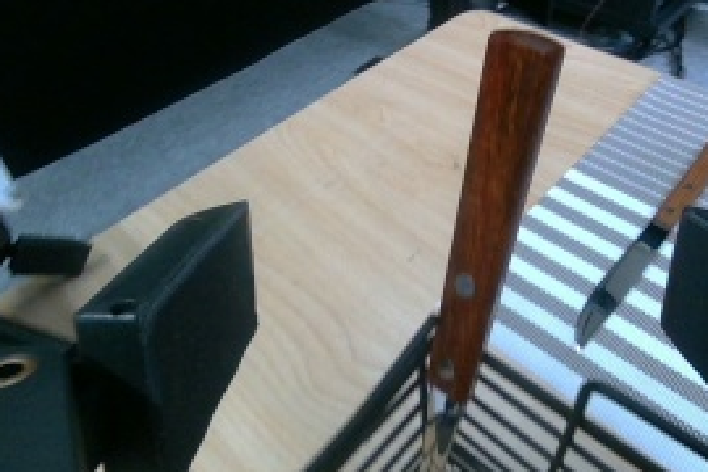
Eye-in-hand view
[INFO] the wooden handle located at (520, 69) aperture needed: 14 millimeters
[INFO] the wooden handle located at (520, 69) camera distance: 117 millimeters
